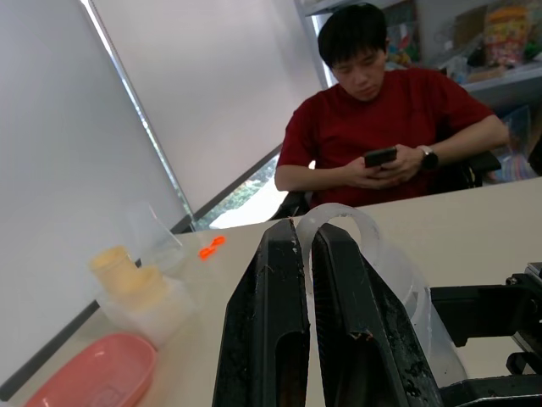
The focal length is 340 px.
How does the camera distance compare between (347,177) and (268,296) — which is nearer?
(268,296)

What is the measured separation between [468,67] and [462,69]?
0.082ft

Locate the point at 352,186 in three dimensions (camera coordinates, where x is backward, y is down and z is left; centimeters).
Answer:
(-93.9, -5.1, -23.3)

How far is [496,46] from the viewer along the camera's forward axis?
1.249 m

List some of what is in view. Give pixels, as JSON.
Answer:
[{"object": "plunger", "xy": [343, 222]}]

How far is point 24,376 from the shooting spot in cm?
57.9

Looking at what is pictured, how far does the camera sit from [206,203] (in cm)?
112.4

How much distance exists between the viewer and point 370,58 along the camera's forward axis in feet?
2.986

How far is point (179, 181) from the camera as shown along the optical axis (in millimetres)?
1028

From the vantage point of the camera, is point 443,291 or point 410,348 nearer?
point 410,348

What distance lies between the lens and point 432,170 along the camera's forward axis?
91.8 cm

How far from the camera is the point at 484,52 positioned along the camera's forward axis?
4.221ft

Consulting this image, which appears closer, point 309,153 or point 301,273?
point 301,273

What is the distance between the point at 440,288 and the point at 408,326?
0.283ft

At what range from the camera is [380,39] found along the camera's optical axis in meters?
0.909

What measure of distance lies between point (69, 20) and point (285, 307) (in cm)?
98.2

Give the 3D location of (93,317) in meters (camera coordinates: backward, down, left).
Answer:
(-0.564, 0.193, 0.302)

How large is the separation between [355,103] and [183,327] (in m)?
0.825
